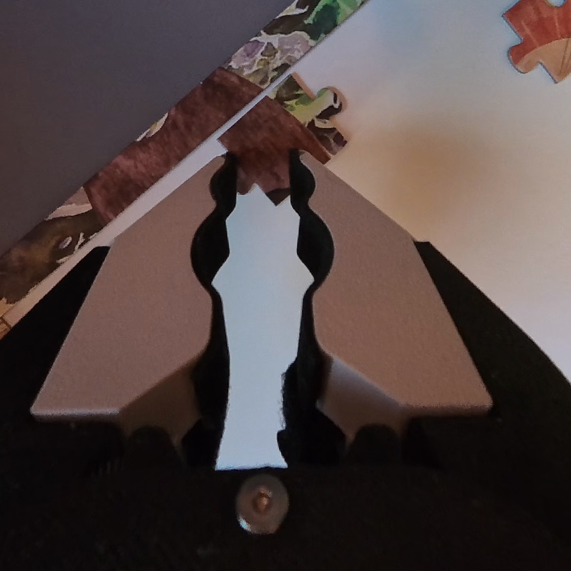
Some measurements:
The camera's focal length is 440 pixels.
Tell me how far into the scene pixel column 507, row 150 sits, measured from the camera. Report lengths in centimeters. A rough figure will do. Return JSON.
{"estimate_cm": 16}
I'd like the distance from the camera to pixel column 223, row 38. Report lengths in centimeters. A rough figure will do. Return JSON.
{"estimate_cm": 14}
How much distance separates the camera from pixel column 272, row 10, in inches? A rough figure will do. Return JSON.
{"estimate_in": 5}
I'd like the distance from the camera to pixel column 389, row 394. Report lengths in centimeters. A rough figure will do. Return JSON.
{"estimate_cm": 7}
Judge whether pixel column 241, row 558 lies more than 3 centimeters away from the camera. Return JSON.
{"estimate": true}
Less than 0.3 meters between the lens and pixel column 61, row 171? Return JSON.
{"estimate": true}
